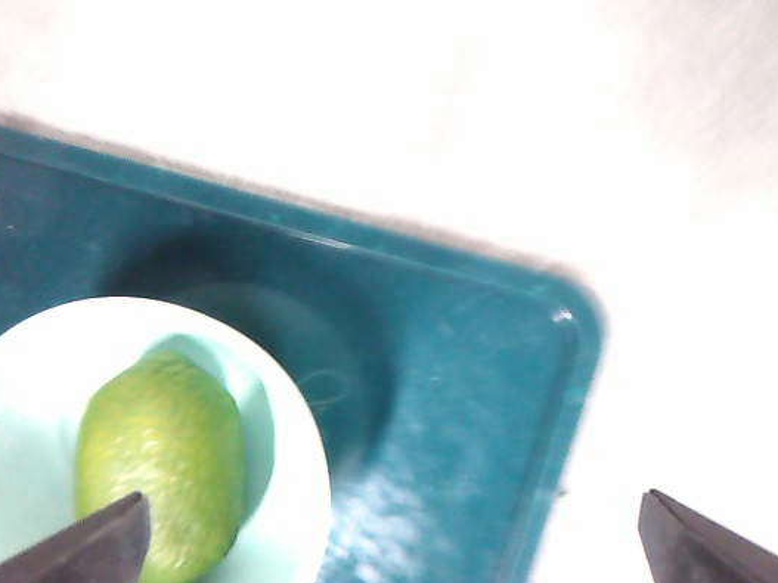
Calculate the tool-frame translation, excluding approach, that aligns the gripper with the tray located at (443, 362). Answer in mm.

right by 18 millimetres and down by 22 millimetres

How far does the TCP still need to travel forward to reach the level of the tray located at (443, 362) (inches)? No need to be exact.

5 inches

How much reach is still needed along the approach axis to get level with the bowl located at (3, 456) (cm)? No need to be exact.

8 centimetres

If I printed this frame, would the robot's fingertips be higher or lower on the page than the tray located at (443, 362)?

lower

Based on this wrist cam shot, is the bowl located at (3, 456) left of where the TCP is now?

yes

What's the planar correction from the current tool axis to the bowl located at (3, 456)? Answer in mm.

left by 125 millimetres and down by 36 millimetres

